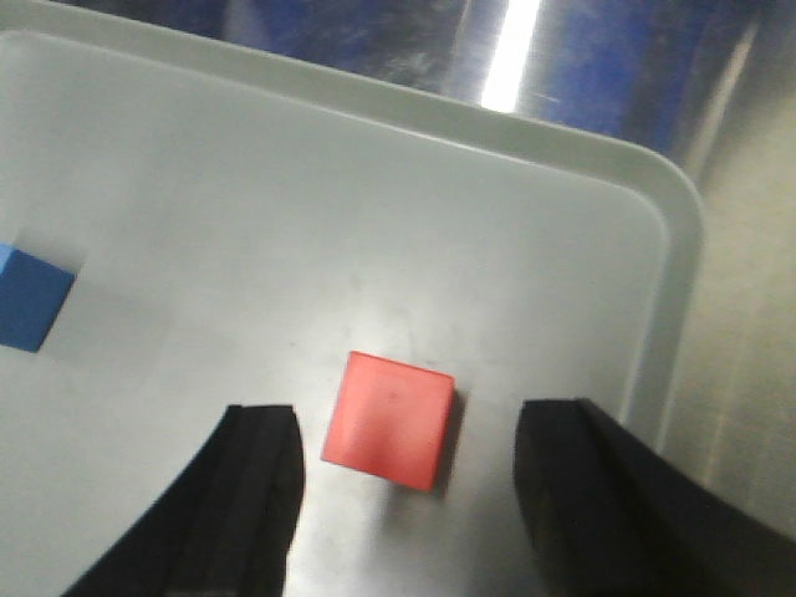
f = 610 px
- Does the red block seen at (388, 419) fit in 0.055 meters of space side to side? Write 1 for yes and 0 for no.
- 1
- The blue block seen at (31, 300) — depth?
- 0.242 meters
